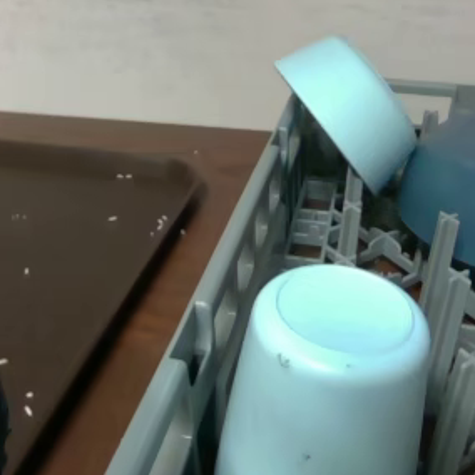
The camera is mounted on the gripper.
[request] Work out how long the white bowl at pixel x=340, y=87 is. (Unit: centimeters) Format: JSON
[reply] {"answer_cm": 9.8}
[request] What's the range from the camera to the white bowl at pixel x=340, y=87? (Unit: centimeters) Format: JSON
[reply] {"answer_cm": 33.4}
